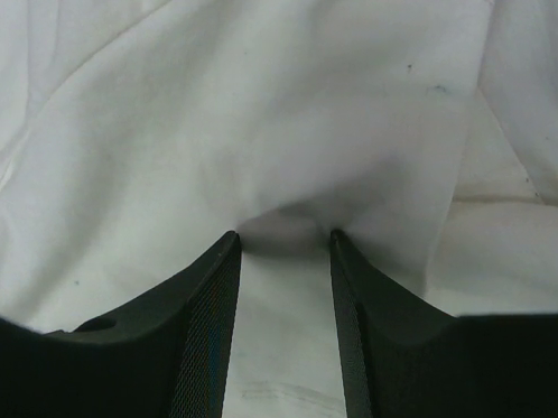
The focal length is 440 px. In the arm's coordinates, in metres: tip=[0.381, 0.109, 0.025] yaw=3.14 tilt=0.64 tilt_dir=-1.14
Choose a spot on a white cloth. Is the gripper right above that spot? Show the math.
White cloth: pixel (165, 81)
Going straight down, the gripper lands at: (290, 233)
Offset right in the picture ≈ -0.046 m
Offset up in the picture ≈ 0.053 m
Picture right, in the arm's axes = (cos(yaw), sin(yaw)) = (cos(3.14), sin(3.14)) = (-1.000, 0.002)
Picture up, in the arm's axes = (-sin(yaw), cos(yaw)) = (-0.002, -1.000)
Move = offset right × picture right + offset up × picture up = -0.046 × (-1.000, 0.002) + 0.053 × (-0.002, -1.000) = (0.046, -0.053) m
New position = tip + move = (0.381, 0.109) + (0.046, -0.053) = (0.427, 0.056) m
Distance to move = √(0.046² + (-0.053)²) = 0.070 m
Lined up (within 0.02 m)? 0.070 ≥ 0.02, so no
